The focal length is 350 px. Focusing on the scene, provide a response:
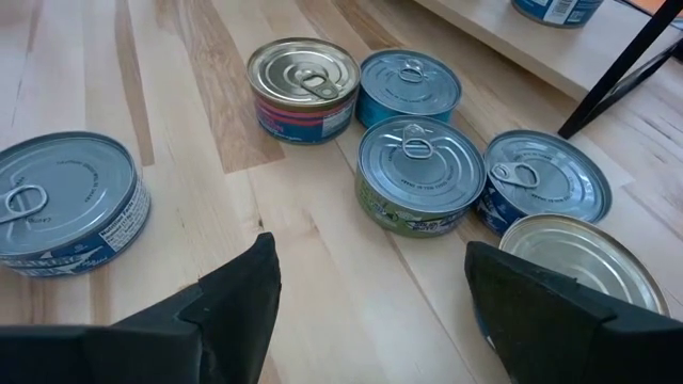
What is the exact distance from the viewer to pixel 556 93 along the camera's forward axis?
348mm

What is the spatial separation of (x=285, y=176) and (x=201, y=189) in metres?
0.058

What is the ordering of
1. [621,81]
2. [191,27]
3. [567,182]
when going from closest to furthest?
[567,182] < [621,81] < [191,27]

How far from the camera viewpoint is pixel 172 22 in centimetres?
35.8

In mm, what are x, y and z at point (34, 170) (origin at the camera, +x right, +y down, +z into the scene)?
(-181, -14, 198)

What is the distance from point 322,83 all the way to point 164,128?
128 mm

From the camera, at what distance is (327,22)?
0.387m

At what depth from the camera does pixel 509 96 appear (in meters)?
0.336

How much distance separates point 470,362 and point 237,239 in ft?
0.501

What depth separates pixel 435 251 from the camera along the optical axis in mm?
226

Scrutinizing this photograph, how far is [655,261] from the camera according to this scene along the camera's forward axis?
0.778 feet

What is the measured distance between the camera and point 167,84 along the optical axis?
0.299 meters

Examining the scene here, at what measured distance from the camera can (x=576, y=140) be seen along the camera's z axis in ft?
1.008

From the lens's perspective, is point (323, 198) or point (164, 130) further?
point (164, 130)

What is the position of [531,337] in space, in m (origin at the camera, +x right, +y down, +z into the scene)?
(0.042, 0.032, 0.078)

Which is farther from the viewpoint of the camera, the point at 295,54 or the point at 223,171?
the point at 295,54

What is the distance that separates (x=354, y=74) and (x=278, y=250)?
0.474 ft
